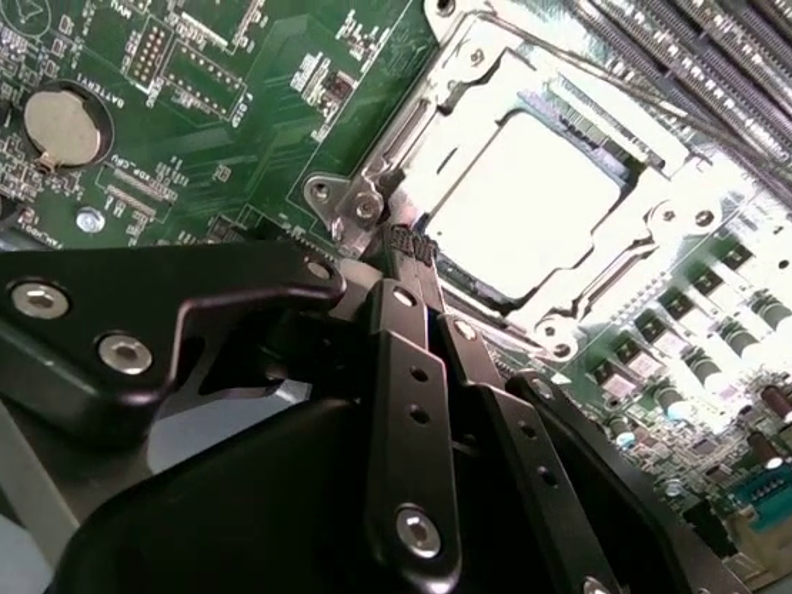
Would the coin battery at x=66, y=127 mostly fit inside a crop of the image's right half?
no
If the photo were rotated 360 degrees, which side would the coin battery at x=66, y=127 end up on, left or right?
left
